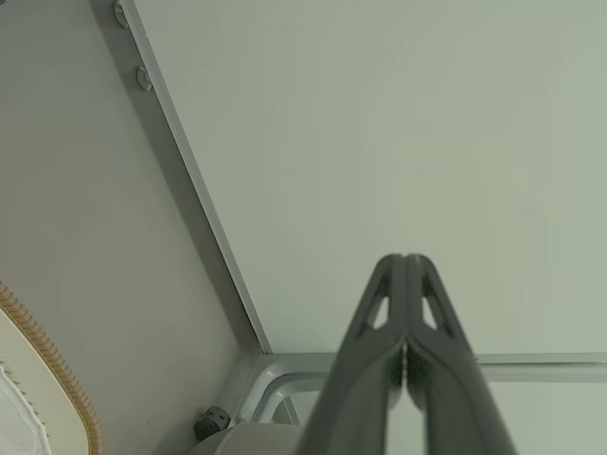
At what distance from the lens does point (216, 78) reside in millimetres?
683

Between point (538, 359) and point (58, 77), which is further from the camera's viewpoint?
point (538, 359)

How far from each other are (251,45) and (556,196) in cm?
47.7

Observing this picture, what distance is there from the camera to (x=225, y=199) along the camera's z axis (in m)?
0.80

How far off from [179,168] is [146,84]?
0.485 ft

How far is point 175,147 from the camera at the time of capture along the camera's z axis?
0.86 metres

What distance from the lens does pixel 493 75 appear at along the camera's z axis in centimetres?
56.8

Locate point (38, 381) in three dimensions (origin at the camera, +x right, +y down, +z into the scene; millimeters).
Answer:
(-229, 135, 445)

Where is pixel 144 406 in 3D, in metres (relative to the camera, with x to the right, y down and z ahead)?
(-0.239, 0.275, 0.752)

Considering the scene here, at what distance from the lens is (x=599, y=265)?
2.194 ft

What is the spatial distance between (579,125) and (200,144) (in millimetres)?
547

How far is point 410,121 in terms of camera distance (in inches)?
25.05

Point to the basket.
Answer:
(19,317)

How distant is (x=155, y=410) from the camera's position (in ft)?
2.53

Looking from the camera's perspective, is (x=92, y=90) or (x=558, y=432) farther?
(x=558, y=432)

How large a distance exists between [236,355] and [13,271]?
0.53 metres

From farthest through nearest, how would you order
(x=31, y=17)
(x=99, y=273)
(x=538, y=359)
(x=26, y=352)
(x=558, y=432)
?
(x=558, y=432) → (x=538, y=359) → (x=99, y=273) → (x=31, y=17) → (x=26, y=352)

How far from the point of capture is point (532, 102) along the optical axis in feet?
1.87
